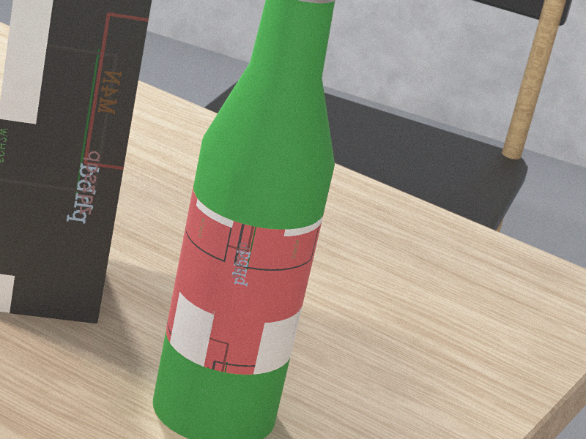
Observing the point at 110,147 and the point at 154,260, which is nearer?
the point at 110,147

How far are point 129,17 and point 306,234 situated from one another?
0.448 feet

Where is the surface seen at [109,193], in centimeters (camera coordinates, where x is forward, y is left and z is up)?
(77.5, 9.0, 1.3)

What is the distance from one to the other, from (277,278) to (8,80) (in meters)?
0.16

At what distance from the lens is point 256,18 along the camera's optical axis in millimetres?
3650

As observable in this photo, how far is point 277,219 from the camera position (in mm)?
682

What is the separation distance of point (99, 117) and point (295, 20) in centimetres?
14.1

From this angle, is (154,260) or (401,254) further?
(401,254)

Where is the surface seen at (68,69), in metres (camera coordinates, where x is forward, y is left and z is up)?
(0.743, 0.106, 0.071)

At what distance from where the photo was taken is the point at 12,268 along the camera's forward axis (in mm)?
788

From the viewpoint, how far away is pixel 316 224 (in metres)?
0.70

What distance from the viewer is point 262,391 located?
725 millimetres

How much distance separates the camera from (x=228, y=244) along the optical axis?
27.07 inches

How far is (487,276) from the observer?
3.111 ft

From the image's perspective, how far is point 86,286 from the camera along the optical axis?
797 mm

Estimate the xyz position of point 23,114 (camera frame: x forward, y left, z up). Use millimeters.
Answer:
(751, 129, 50)

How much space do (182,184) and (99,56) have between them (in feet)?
0.80

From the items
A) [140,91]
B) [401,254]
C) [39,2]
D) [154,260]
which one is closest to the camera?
[39,2]

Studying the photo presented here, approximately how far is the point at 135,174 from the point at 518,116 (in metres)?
1.29

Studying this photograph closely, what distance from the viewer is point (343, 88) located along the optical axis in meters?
3.64

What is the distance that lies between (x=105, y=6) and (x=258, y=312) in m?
0.16

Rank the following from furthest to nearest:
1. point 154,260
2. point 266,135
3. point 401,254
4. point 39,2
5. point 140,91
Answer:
point 140,91
point 401,254
point 154,260
point 39,2
point 266,135
